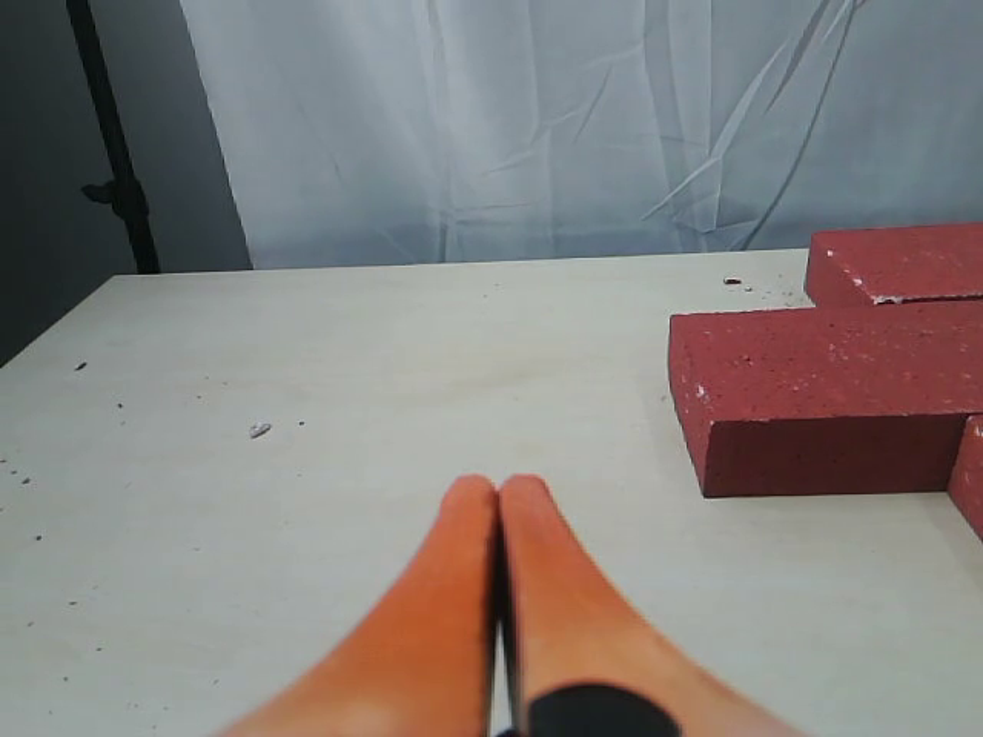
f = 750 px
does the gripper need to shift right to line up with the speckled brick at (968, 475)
yes
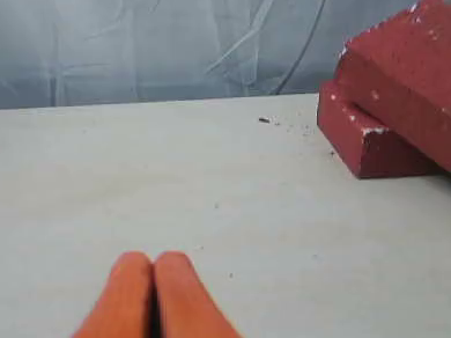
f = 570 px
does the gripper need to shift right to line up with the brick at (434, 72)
yes
